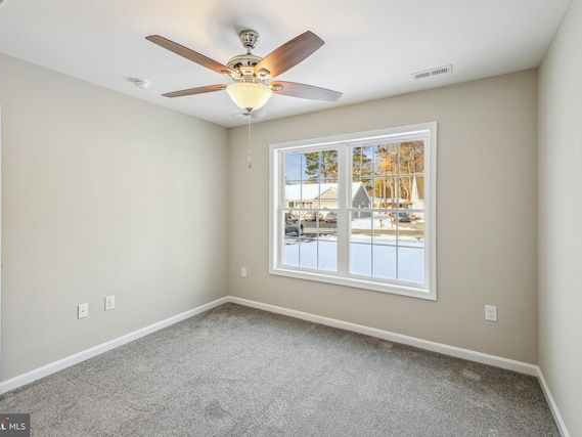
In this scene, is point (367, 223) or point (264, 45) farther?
point (367, 223)

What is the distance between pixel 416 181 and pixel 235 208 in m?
2.40

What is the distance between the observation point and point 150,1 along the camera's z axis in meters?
1.72

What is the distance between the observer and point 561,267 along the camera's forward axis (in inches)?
78.7

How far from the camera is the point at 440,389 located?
7.84 ft

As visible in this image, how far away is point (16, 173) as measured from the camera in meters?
2.35

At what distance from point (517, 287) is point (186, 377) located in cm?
286

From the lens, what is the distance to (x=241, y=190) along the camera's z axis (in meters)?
4.33

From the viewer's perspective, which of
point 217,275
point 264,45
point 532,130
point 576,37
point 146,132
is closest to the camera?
point 576,37

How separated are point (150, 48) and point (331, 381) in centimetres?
288

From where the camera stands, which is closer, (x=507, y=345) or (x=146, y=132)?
(x=507, y=345)

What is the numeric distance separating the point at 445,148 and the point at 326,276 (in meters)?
1.85

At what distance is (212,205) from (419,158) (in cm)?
263

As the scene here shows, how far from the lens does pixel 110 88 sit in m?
2.95

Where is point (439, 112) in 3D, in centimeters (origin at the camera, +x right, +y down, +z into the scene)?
(140, -101, 295)

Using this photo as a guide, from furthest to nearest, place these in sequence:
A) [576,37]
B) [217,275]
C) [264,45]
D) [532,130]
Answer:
[217,275], [532,130], [264,45], [576,37]

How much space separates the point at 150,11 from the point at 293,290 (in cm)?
312

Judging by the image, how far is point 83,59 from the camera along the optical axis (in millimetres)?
2385

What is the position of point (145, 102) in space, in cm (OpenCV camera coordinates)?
(-156, -124, 330)

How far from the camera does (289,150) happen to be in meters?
4.04

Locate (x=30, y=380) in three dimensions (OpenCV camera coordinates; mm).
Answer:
(-2074, 1284, 2424)

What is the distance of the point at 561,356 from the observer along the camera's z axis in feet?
6.54
